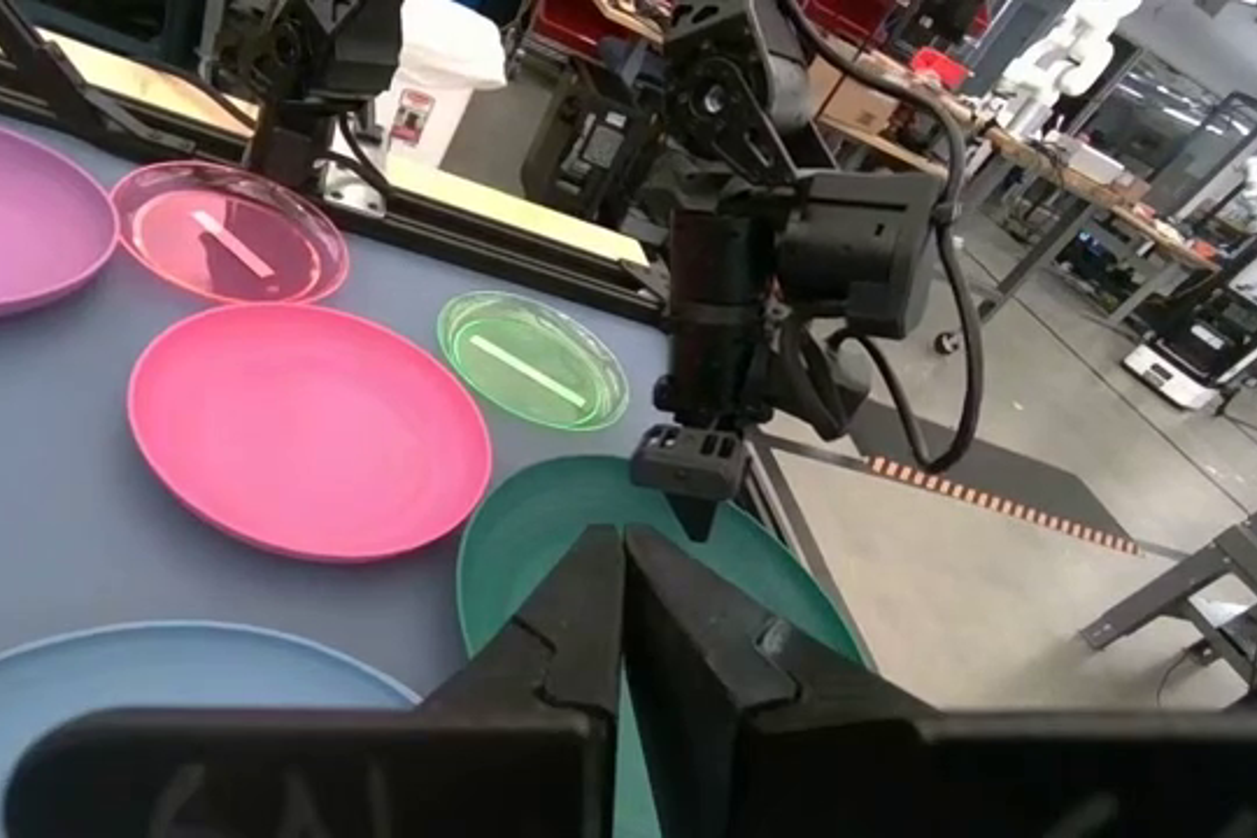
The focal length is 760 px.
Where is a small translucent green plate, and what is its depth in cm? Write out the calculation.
Location: (527, 357)
Edges: (440, 314), (625, 407)
Apparent size = sqrt((625 - 440)^2 + (407 - 314)^2) = 207 px
True size ≈ 15.4 cm
Distance from the camera = focal length * true size / apparent size = 760 * 15.4 / 207 = 56.5 cm
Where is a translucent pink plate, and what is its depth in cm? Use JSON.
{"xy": [226, 233], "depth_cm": 52.0}
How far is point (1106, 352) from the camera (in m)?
4.813
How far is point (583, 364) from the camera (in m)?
0.596
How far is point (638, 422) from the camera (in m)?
0.576
